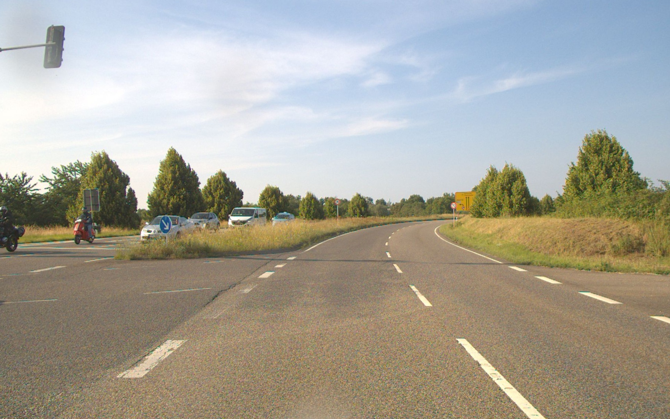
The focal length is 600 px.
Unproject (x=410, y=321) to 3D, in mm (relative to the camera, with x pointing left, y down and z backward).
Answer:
(-1107, 1572, -8759)

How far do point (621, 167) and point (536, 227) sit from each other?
1232cm

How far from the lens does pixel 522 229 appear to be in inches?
1164

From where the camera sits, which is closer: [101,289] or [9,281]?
[101,289]

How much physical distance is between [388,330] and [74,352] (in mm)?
3883

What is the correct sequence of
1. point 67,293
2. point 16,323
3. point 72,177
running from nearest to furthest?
point 16,323, point 67,293, point 72,177

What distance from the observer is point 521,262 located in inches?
801

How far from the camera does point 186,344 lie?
275 inches

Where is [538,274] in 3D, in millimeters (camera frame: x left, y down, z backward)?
(-5604, 1694, -16363)

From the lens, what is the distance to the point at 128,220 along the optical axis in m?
58.9

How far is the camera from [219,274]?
1543cm

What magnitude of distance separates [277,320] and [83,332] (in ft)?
8.59

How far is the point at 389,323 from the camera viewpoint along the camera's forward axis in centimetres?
856

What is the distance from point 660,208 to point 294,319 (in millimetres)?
19599

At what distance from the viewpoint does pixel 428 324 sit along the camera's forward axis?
8.42 m

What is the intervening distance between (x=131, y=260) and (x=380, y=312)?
12018 millimetres

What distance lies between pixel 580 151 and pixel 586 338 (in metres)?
33.5

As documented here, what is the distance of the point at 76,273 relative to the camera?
15.3 meters

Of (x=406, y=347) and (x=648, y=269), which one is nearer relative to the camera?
(x=406, y=347)

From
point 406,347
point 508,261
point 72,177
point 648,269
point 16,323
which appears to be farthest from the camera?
point 72,177

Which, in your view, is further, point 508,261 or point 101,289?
point 508,261

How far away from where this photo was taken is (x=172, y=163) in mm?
74620

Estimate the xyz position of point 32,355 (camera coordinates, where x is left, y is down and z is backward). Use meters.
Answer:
(3.32, 1.52, -6.56)
